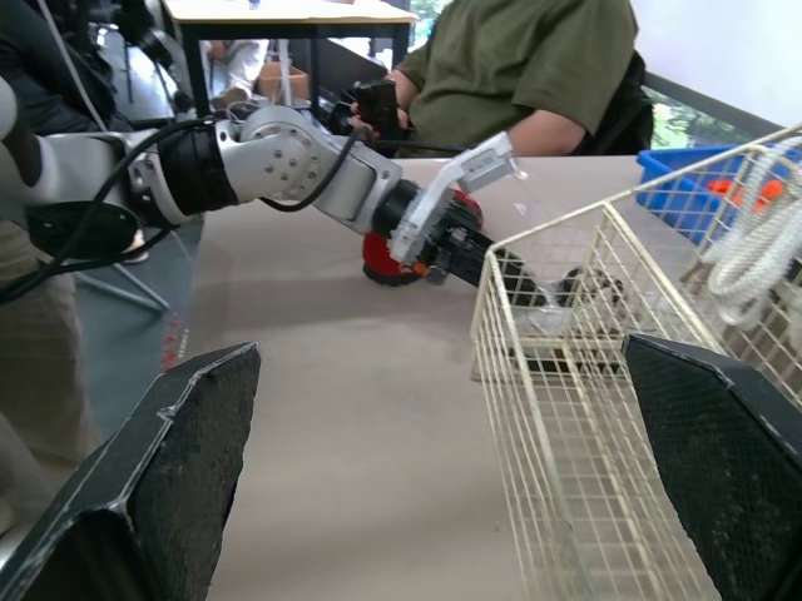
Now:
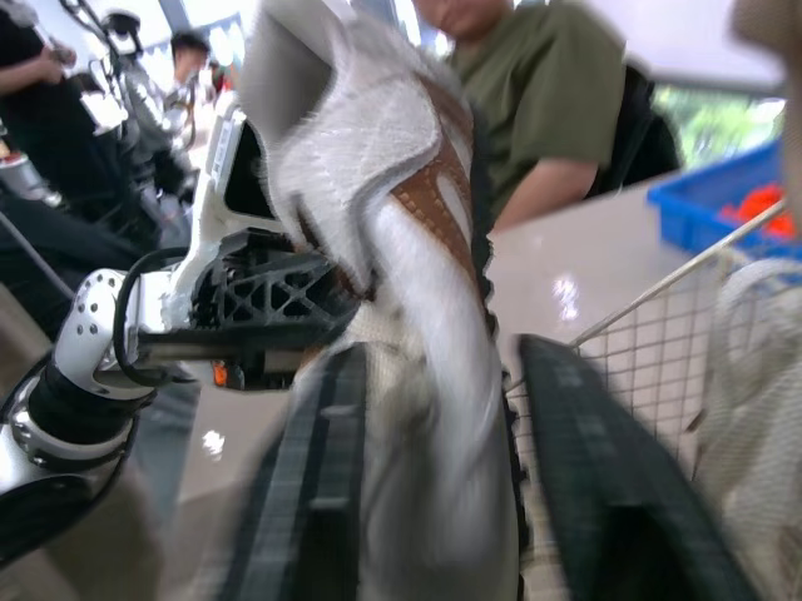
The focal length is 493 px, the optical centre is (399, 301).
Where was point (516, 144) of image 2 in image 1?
[522, 87]
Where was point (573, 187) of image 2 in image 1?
[561, 141]
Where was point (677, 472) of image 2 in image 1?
on the gripper
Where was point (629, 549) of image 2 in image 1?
on the gripper
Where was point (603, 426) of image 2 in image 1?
on the gripper
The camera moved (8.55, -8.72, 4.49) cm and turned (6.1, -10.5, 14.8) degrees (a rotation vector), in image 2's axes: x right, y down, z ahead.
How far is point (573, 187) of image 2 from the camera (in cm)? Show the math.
In image 1: (561, 141)
Lens distortion: small
Corrected for the turn = (561, 141) rotated by (-6.1, 10.5, -14.8) degrees = (617, 139)
Disparity in y = 139 - 187 = -48 px
Pixels from centre = 139 - 301 = -162 px
Depth = (focal length * move down - pixels from centre * move ahead) / disparity = (493 * (-8.72) - (-162) * 4.49) / (-48) = (-4298.96 - (-727.38)) / (-48) = -3571.58 / (-48) = 74.4 cm
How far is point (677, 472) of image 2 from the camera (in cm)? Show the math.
In image 1: it moves with the camera, so can't triangulate
Estimated depth ≈ 6.6 cm
